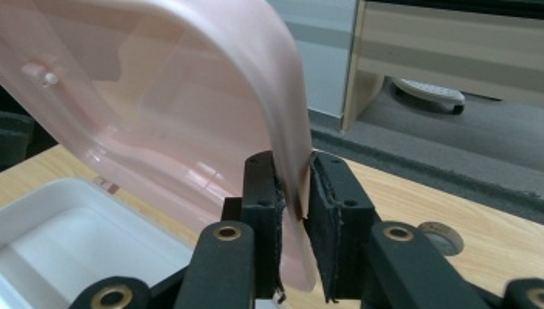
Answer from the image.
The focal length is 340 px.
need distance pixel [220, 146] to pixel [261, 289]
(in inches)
My estimate is 5.0 in.
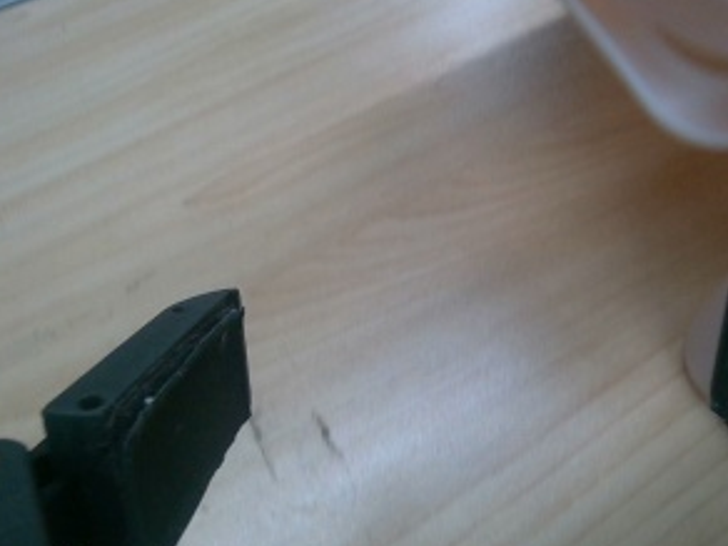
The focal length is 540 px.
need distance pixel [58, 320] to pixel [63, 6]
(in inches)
My estimate is 7.8 in.
